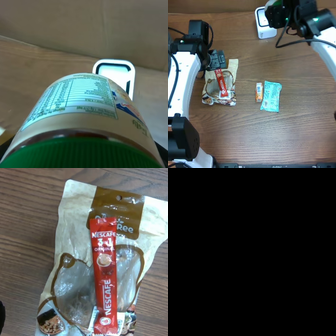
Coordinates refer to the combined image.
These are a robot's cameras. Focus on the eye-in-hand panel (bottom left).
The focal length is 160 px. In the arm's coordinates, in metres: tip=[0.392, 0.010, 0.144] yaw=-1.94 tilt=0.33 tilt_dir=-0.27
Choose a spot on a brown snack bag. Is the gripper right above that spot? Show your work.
Brown snack bag: at (72, 262)
Spot straight below the gripper: (90, 266)
Offset right in the image ≈ -0.025 m
Offset up in the image ≈ 0.003 m
Image right, in the arm's axes = (cos(yaw), sin(yaw)) = (cos(-1.94), sin(-1.94)) = (-0.361, -0.933)
Image up, in the arm's axes = (-sin(yaw), cos(yaw)) = (0.933, -0.361)
Move = offset right · image right + offset up · image up = -0.025 · (-0.361, -0.933) + 0.003 · (0.933, -0.361) = (0.012, 0.022) m
Target = tip + move = (0.392, 0.010) + (0.012, 0.022) = (0.404, 0.032) m
Distance to move = √(0.012² + 0.022²) = 0.025 m
Lined up (within 0.02 m)? 0.025 ≥ 0.02, so no
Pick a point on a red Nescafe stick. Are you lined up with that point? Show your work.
Red Nescafe stick: at (105, 282)
Spot straight below the gripper: (90, 266)
Offset right in the image ≈ 0.020 m
Offset up in the image ≈ -0.018 m
Image right, in the arm's axes = (cos(yaw), sin(yaw)) = (cos(-1.94), sin(-1.94)) = (-0.361, -0.933)
Image up, in the arm's axes = (-sin(yaw), cos(yaw)) = (0.933, -0.361)
Move = offset right · image right + offset up · image up = 0.020 · (-0.361, -0.933) + (-0.018) · (0.933, -0.361) = (-0.024, -0.012) m
Target = tip + move = (0.392, 0.010) + (-0.024, -0.012) = (0.368, -0.002) m
Distance to move = √((-0.024)² + (-0.012)²) = 0.027 m
Lined up (within 0.02 m)? 0.027 ≥ 0.02, so no
